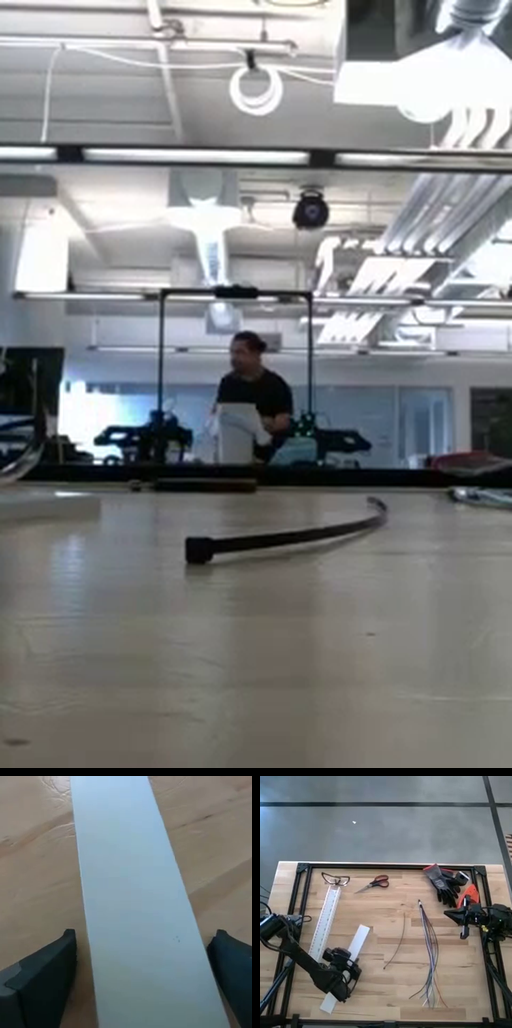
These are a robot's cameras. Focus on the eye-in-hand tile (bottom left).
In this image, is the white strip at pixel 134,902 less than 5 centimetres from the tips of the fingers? Yes.
